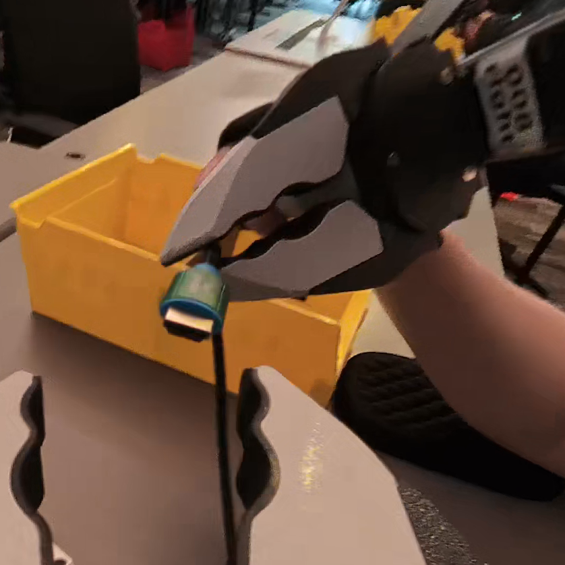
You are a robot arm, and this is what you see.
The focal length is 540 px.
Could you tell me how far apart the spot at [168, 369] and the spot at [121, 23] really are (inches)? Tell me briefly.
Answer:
distance from the spot at [168, 369] to the spot at [121, 23] is roughly 55.7 inches
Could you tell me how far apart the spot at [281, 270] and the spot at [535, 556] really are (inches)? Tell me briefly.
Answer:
distance from the spot at [281, 270] to the spot at [535, 556] is roughly 12.4 inches
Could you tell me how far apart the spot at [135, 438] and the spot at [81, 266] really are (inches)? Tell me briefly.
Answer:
distance from the spot at [135, 438] to the spot at [81, 266] is roughly 6.0 inches
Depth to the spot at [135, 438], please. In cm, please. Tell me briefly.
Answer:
The z-distance from the camera to the spot at [135, 438] is 38.2 centimeters.
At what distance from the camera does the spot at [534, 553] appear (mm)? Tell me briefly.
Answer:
The spot at [534, 553] sits 400 millimeters from the camera.
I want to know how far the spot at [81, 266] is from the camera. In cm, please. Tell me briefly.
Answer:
Looking through the camera, the spot at [81, 266] is about 43.7 centimeters away.
